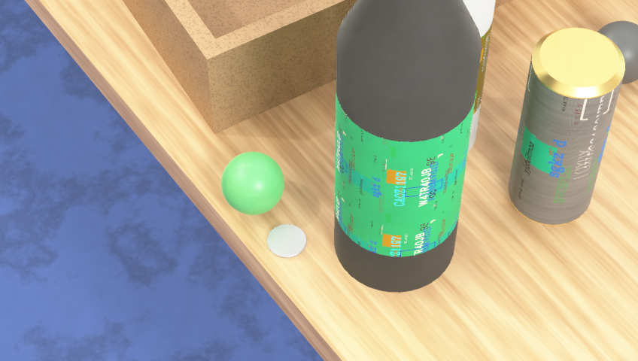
> What is the distance between the camera and the can seen at x=564, y=124 (cm)? Roughly is fine. Digits only.
81
> Please estimate how far the coin seen at x=287, y=241 lies from the can seen at x=564, y=124. I need it in cm. Roughly is fine. Digits only.
19
> Where along the depth axis is the ball seen at x=253, y=183, counting from the camera (cm)? Roughly is fine. Digits only.
87
> Compute the norm of the vector from point x=193, y=42 to the ball seen at x=253, y=183. I need it in cm. Roughly is fine. Digits only.
10
